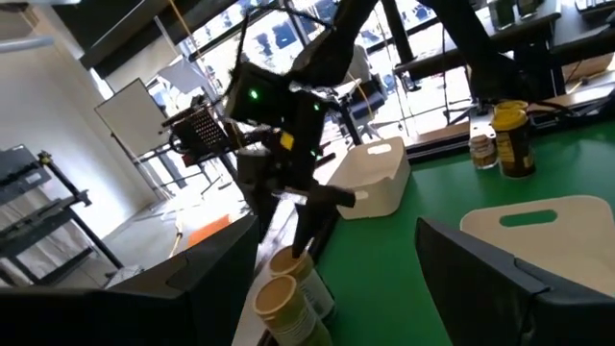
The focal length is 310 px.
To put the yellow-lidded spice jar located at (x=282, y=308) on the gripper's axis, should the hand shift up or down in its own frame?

Down.

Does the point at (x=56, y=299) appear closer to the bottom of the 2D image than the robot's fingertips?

Yes.

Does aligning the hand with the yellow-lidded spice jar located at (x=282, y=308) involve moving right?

No.

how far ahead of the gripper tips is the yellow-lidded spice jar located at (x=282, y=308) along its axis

17.9 centimeters.

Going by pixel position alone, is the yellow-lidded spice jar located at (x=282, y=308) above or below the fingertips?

Below.

